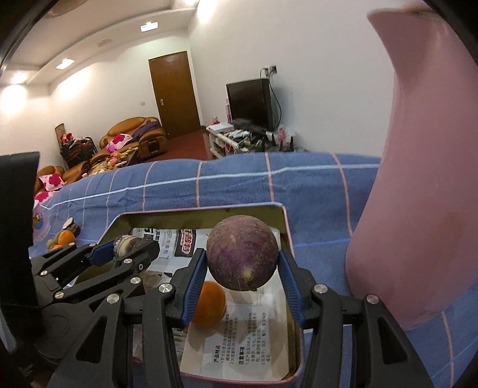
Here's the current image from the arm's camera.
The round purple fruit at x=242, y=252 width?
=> 4.3 centimetres
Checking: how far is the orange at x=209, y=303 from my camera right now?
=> 11.8 centimetres
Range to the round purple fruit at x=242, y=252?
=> 9.6 centimetres
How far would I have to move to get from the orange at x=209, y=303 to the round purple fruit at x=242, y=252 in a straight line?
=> 5.6 centimetres
